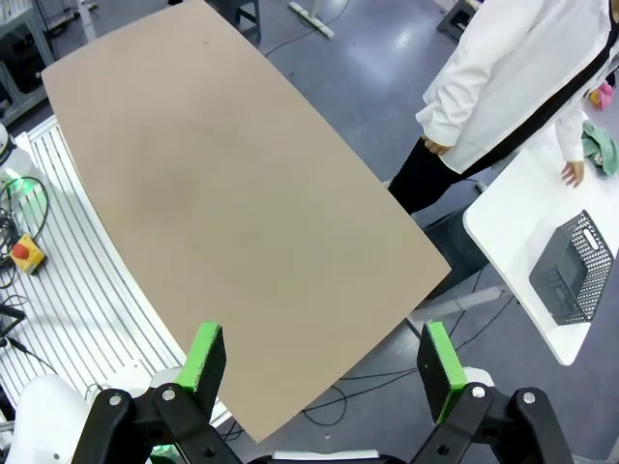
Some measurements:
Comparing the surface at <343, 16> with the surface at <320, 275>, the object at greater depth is the surface at <343, 16>.
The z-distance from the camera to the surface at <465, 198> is 203.1 centimeters.
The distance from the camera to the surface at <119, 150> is 74.2 centimeters.
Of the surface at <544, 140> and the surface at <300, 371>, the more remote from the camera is the surface at <544, 140>.
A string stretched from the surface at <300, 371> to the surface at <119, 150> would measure 65.6 centimeters.
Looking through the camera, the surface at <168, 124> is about 79.1 centimeters away.
